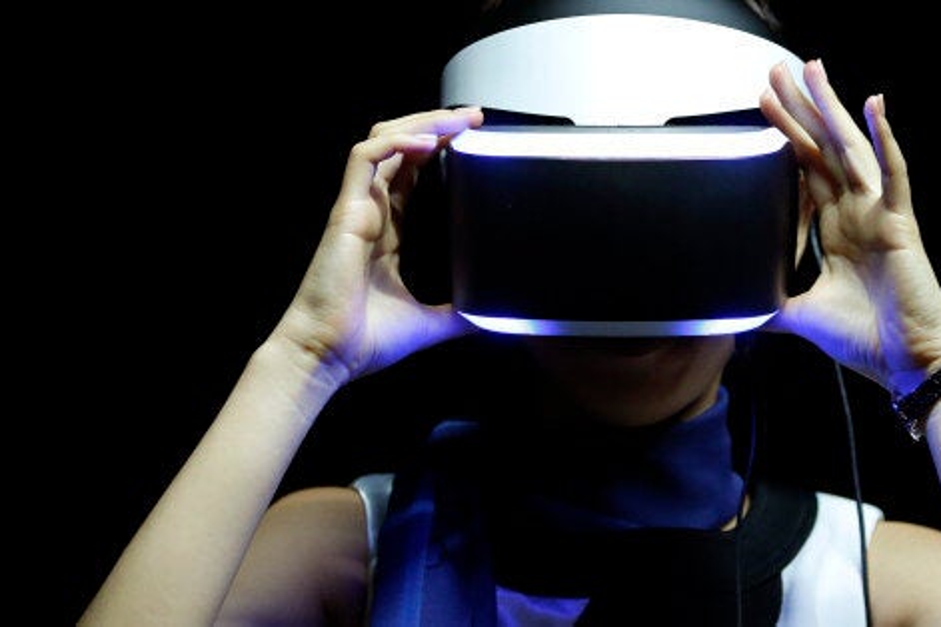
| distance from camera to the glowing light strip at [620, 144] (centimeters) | 91.7 |
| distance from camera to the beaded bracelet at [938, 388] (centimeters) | 100.0 |
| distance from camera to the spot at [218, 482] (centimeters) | 96.3 |
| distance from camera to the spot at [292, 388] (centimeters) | 100.0 |
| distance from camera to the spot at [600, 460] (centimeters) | 108.2 |
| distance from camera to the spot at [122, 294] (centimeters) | 126.0 |
